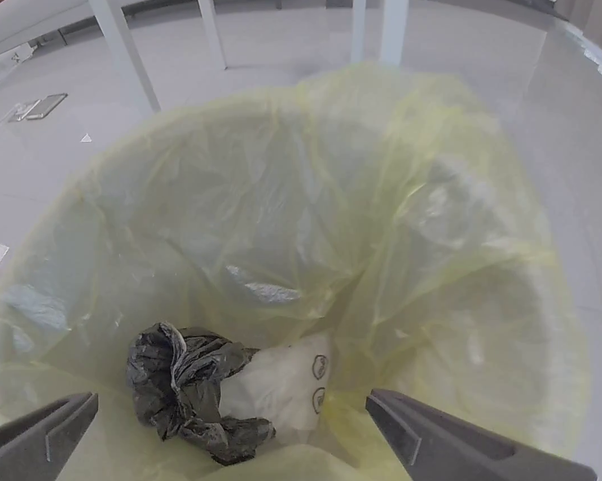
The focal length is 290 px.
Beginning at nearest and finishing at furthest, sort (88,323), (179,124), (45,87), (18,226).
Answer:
(88,323) < (179,124) < (18,226) < (45,87)

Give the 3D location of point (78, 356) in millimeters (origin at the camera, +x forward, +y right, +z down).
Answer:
(111, -107, 58)

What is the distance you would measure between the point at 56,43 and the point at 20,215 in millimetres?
1765

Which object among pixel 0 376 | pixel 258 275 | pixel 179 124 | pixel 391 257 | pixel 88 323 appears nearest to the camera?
pixel 0 376

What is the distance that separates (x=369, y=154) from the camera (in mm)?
148

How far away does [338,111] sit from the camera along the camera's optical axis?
0.477 feet

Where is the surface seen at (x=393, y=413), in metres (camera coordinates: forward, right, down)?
(0.081, 0.030, 0.051)

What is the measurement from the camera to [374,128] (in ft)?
0.466

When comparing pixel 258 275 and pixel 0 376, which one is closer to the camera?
pixel 0 376

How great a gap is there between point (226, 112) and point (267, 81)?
0.583 metres

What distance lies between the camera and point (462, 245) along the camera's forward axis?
132 millimetres

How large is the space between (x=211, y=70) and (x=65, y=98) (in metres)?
0.532

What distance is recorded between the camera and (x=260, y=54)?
0.732 meters

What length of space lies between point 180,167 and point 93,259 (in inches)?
2.69

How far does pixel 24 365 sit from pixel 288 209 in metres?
0.158

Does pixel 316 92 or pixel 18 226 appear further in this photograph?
pixel 18 226

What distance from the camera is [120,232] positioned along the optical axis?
136 mm

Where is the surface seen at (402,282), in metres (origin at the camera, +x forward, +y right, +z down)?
(0.165, 0.058, 0.023)

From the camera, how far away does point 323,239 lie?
0.185 meters

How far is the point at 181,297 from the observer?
18.0cm

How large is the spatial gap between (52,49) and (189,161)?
206.2 cm

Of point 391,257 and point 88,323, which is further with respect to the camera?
point 391,257

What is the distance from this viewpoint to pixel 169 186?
14.9 centimetres
